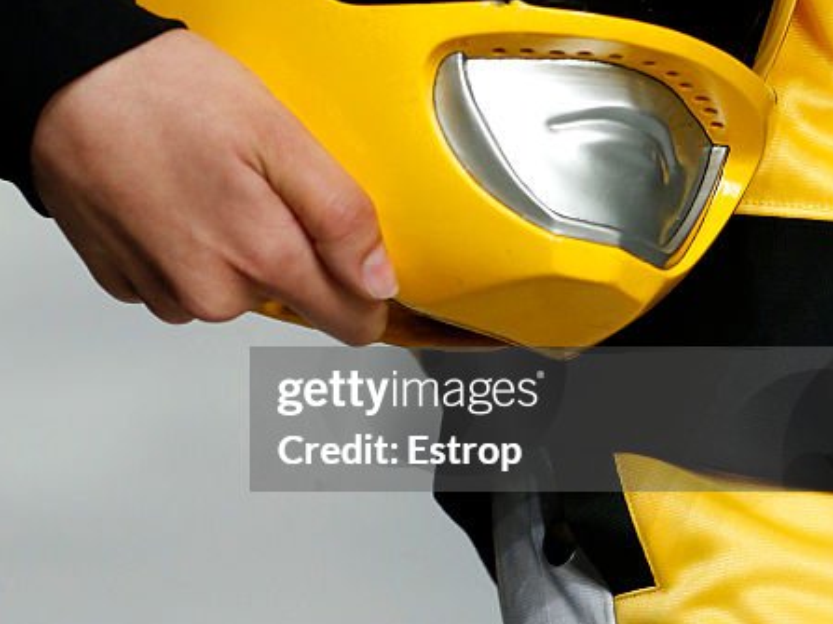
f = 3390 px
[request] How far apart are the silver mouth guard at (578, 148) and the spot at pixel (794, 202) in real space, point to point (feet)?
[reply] ~0.5 feet
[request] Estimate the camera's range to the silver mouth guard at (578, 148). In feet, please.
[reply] ~4.0 feet
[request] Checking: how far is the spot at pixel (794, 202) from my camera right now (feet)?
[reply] ~4.4 feet
